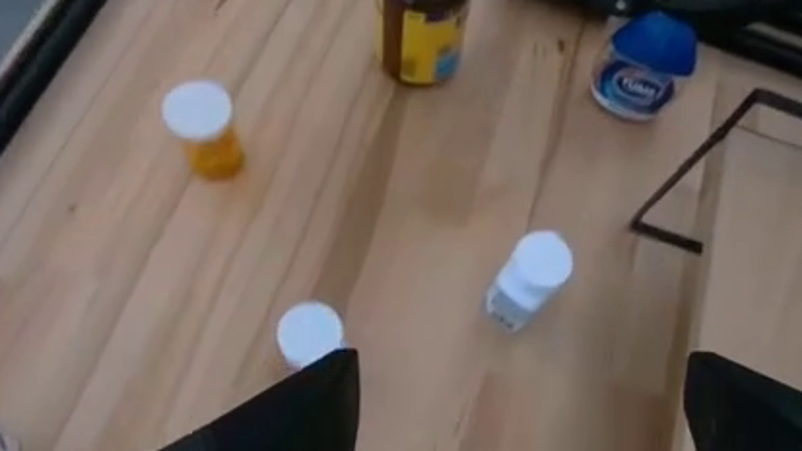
Picture this frame reflected across its horizontal center line. On which side of the small white bottle seen at (534, 273), left or right, does the white cap seen at (197, 111) land?
[a] right
[b] left
Answer: b
In the camera's view, which way would the white cap seen at (197, 111) need to slide to line up with the small white bottle seen at (534, 273): left or right?
[a] left
[b] right
Answer: b
If this photo were flipped upside down, would the small white bottle seen at (534, 273) appear above the blue-capped bottle seen at (647, 65)?
[a] no
[b] yes
Answer: b
